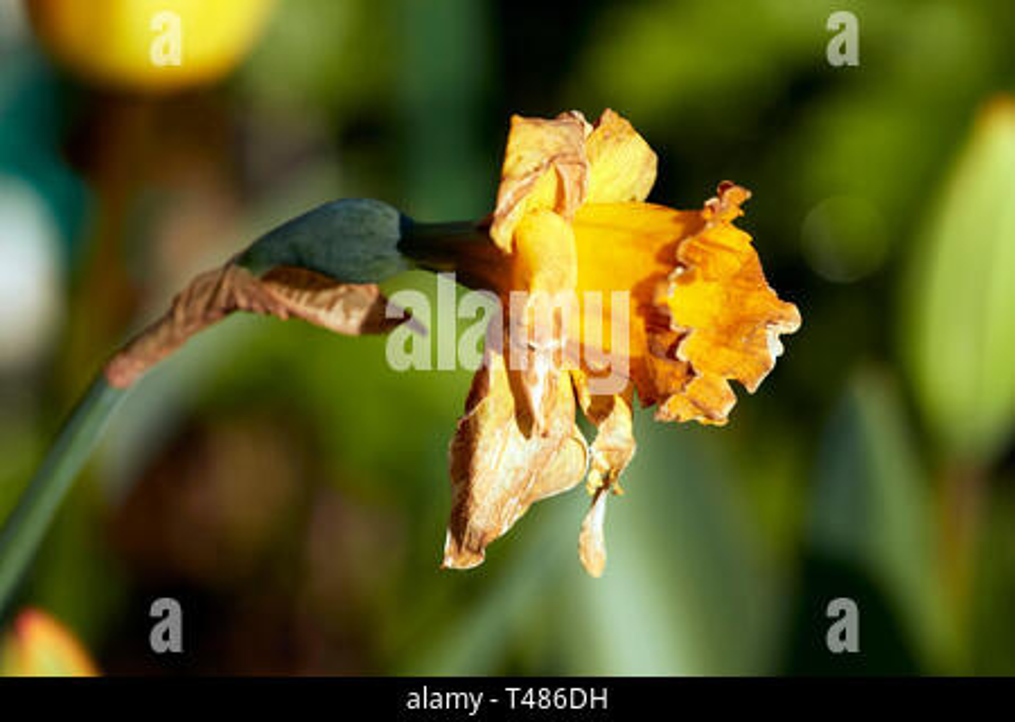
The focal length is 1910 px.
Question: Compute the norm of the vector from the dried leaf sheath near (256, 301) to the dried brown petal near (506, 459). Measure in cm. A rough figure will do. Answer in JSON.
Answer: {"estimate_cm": 4}

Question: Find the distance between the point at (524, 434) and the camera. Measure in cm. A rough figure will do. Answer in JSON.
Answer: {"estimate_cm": 25}

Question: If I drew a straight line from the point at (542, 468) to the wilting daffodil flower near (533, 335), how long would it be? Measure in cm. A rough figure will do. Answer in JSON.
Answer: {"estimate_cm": 2}

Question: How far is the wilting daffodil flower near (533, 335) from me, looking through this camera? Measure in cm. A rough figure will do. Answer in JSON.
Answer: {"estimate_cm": 25}

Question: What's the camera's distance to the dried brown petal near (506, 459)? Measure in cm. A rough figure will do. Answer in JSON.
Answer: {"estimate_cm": 25}

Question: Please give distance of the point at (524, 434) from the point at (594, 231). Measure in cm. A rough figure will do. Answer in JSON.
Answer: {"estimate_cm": 3}

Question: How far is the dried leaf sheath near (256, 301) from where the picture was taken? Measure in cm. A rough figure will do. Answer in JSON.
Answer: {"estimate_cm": 25}

